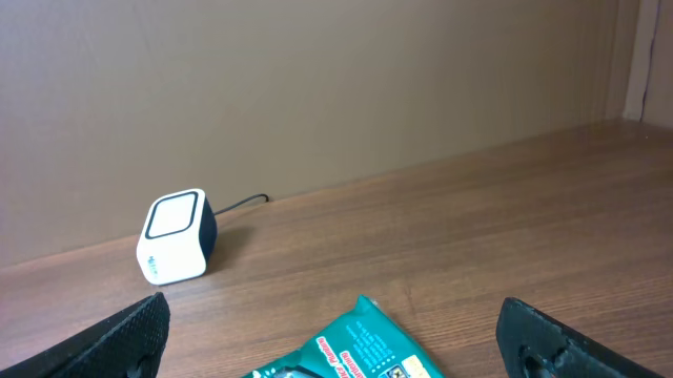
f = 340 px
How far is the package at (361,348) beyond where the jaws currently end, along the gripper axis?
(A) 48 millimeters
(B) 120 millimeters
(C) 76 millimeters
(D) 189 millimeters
B

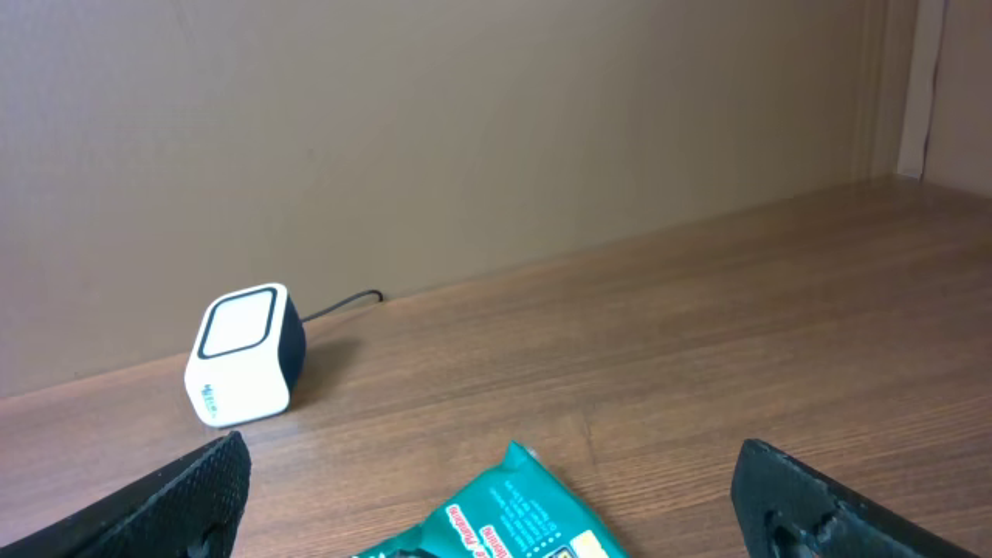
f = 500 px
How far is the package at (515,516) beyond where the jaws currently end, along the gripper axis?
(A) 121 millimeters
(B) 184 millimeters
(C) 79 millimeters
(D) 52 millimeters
A

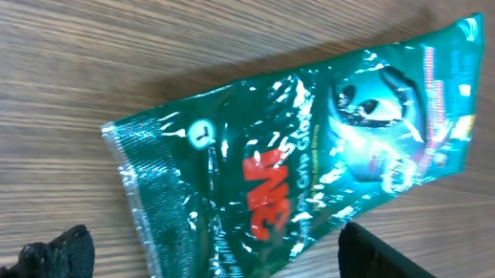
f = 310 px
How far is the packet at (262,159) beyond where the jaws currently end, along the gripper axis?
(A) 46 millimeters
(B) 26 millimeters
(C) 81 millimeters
C

